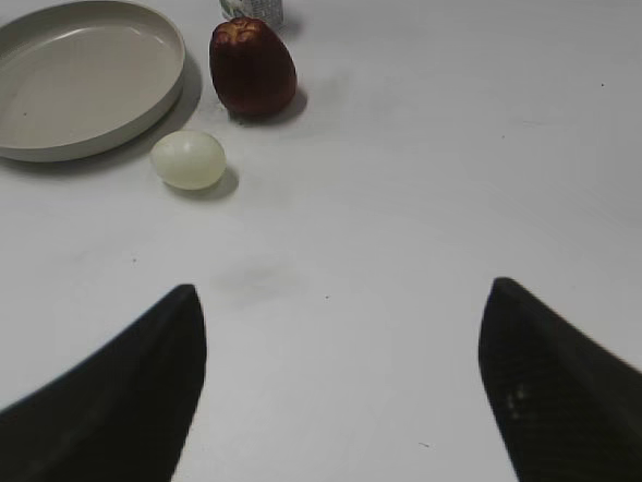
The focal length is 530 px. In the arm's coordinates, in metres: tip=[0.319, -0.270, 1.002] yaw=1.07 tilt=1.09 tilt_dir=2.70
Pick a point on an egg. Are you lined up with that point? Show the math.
Egg: at (188, 159)
Where the gripper would land, going straight down: below the image
Gap right in the image: about -0.125 m
Gap up in the image: about 0.208 m
Image right, in the arm's axes = (cos(yaw), sin(yaw)) = (cos(1.07), sin(1.07)) = (0.480, 0.877)
Image up, in the arm's axes = (-sin(yaw), cos(yaw)) = (-0.877, 0.480)
Move = gap right * image right + gap up * image up = -0.125 * (0.480, 0.877) + 0.208 * (-0.877, 0.480) = (-0.242, -0.010) m
Goal = tip + move = (0.319, -0.270) + (-0.242, -0.010) = (0.077, -0.280) m
Length of the move = sqrt((-0.242)^2 + (-0.010)^2) = 0.242 m
Lined up (within 0.02 m)? 0.242 >= 0.02, so no
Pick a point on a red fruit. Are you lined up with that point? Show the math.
Red fruit: at (253, 65)
Where the gripper would land, going straight down: below the image
Gap right in the image: about -0.081 m
Gap up in the image: about 0.286 m
Image right, in the arm's axes = (cos(yaw), sin(yaw)) = (cos(1.07), sin(1.07)) = (0.480, 0.877)
Image up, in the arm's axes = (-sin(yaw), cos(yaw)) = (-0.877, 0.480)
Move = gap right * image right + gap up * image up = -0.081 * (0.480, 0.877) + 0.286 * (-0.877, 0.480) = (-0.290, 0.066) m
Goal = tip + move = (0.319, -0.270) + (-0.290, 0.066) = (0.029, -0.204) m
Length of the move = sqrt((-0.290)^2 + 0.066^2) = 0.297 m
Lined up (within 0.02 m)? 0.297 >= 0.02, so no
